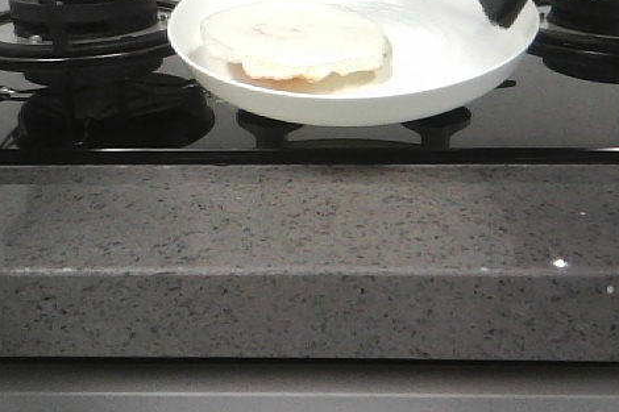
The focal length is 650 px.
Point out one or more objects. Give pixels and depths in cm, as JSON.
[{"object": "white round plate", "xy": [310, 32], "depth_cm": 42.4}, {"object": "fried egg", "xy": [310, 32], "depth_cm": 42.4}, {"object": "black glass gas cooktop", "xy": [77, 67], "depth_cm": 44.9}]
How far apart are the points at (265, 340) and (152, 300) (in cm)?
4.4
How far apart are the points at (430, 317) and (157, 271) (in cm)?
10.0
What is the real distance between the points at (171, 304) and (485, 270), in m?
0.114
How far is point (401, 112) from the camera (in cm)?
26.3
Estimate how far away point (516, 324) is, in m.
0.239
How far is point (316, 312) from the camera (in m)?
0.239
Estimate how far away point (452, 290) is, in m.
0.233
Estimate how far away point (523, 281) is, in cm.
23.2
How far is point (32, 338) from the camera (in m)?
0.245
